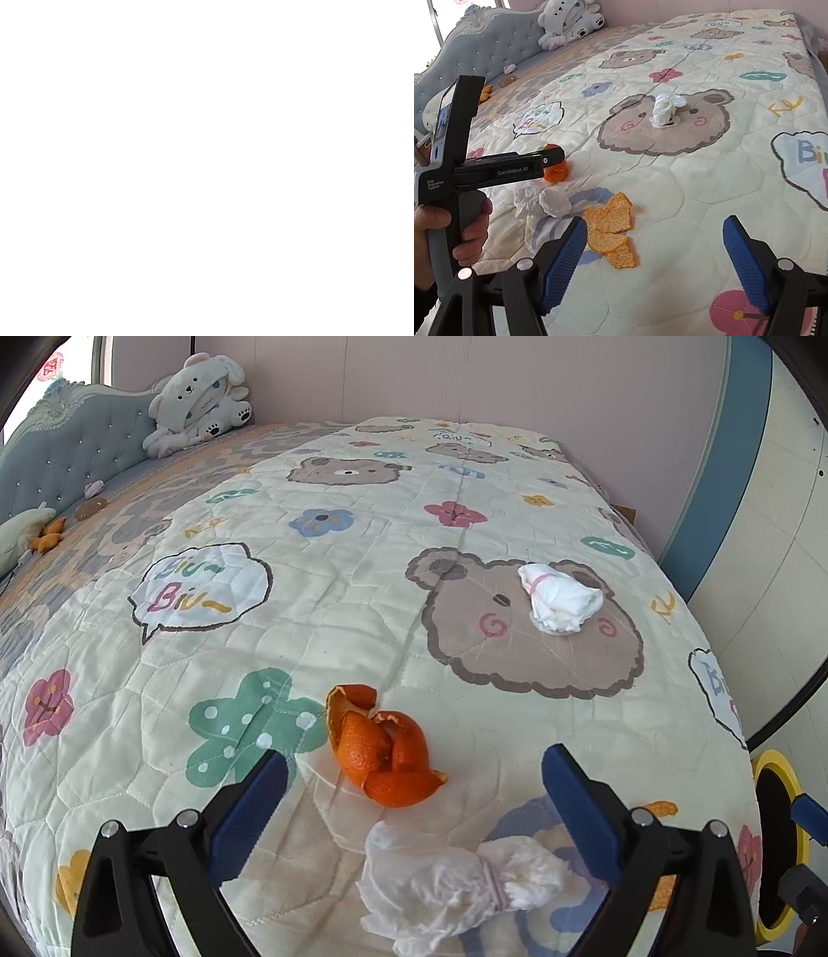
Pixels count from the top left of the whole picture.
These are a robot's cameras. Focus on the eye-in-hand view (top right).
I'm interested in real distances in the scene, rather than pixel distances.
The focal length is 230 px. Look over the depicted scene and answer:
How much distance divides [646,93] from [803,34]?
86.4cm

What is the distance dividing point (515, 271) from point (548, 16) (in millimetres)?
2241

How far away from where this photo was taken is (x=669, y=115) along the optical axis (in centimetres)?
33.2

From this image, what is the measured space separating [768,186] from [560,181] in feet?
0.897

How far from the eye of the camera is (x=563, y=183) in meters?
0.318

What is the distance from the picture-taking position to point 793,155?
0.715 ft

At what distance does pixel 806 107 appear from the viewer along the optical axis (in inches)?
10.66

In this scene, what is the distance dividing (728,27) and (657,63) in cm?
57.4

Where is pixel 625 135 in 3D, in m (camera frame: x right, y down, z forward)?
(0.006, -0.051, 0.354)

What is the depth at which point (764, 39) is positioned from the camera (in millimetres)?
590

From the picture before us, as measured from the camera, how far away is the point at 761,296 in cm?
6.3

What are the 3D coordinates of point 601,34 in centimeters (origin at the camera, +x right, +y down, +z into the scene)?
(-20.5, -114.3, 170.2)

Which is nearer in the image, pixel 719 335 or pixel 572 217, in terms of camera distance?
pixel 719 335

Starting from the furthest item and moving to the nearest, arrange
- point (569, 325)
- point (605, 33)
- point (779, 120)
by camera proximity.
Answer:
point (605, 33) → point (779, 120) → point (569, 325)

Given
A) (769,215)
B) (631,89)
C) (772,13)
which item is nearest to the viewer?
(769,215)

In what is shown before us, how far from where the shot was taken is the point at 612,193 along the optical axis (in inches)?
10.56

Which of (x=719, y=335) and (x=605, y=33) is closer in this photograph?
(x=719, y=335)

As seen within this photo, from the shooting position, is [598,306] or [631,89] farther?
[631,89]

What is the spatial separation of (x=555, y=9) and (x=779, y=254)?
2.252 meters

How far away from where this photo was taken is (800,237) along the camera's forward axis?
0.154 metres

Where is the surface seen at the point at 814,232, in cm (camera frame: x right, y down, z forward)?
(18.3, 6.6, 15.1)

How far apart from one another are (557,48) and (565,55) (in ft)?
1.794

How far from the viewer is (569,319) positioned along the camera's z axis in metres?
0.163
